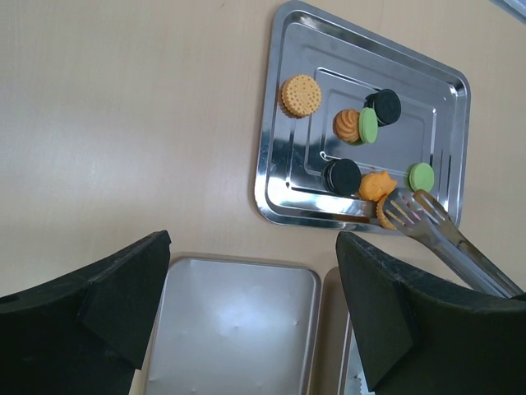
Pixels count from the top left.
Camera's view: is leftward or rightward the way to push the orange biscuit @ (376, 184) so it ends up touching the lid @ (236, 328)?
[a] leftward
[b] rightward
a
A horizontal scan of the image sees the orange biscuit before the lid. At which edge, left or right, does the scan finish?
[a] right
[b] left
b
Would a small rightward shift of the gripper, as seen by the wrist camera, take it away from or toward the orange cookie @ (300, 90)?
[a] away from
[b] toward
b
